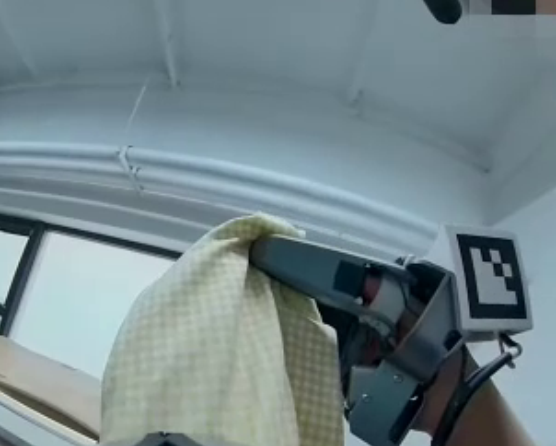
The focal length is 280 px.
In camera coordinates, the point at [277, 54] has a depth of 2.39 m.
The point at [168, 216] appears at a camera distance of 1.98 m.
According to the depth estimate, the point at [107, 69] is 2.43 m from the camera.
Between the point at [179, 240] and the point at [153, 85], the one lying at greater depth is the point at [153, 85].
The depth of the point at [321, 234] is 2.02 m.
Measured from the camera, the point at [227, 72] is 2.56 m away.
